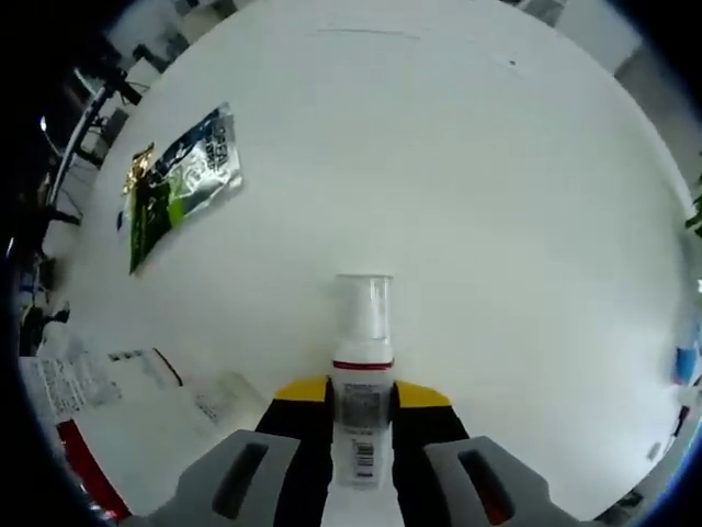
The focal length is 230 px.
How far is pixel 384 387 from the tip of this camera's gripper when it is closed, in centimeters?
3.0

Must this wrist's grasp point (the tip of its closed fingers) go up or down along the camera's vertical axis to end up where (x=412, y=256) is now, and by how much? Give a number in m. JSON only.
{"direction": "up", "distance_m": 0.065}

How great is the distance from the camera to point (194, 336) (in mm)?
133

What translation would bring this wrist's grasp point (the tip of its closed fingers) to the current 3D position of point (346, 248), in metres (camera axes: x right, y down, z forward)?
(-0.022, -0.069, 0.006)

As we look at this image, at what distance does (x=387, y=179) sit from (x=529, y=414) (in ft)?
0.630

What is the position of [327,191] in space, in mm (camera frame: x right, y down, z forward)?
(-24, -51, 138)

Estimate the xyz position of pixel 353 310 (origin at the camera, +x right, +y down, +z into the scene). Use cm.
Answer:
(-0.5, 1.7, 10.5)

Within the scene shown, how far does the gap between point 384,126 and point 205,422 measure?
26.6cm

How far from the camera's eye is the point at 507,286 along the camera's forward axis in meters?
0.124

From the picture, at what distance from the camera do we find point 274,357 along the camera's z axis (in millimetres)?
128

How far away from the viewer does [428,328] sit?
0.125 meters

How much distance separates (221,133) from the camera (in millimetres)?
148

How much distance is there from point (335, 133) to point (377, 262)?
98mm

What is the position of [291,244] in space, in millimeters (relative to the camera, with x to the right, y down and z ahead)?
(-45, -17, 136)

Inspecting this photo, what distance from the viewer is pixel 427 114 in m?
0.140

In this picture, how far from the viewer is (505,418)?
11.3cm

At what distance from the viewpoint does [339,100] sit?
146 mm

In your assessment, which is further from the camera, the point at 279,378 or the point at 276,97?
the point at 276,97

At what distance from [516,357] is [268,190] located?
0.649 feet

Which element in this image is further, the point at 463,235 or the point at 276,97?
the point at 276,97

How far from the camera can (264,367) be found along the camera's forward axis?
128 mm

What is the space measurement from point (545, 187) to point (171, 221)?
12.00 inches

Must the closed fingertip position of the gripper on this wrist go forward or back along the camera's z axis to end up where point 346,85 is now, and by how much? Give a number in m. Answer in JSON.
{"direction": "forward", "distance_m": 0.020}
